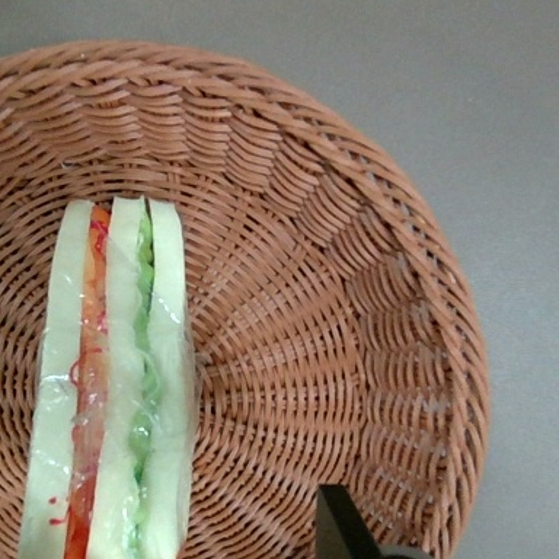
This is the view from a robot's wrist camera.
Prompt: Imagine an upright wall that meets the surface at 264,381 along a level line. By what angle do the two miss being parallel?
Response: 88 deg

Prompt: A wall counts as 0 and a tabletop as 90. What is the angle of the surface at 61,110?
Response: 29 deg

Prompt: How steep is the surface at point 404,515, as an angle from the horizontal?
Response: 62 deg

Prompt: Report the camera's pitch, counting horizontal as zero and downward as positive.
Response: 83 deg

